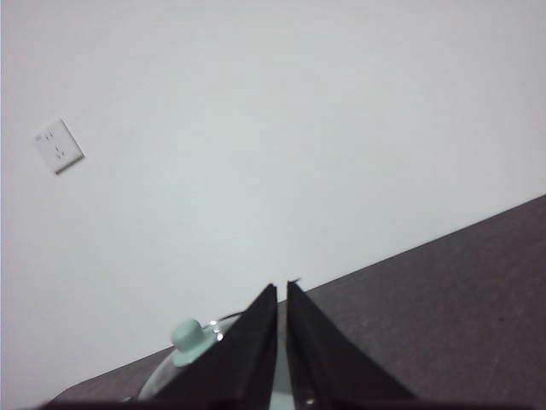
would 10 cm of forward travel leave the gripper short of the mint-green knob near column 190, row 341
yes

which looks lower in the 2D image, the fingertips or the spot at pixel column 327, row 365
the spot at pixel column 327, row 365

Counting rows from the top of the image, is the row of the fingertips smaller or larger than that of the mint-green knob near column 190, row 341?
smaller

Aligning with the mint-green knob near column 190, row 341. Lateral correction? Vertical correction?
left by 8.8 cm and down by 19.2 cm

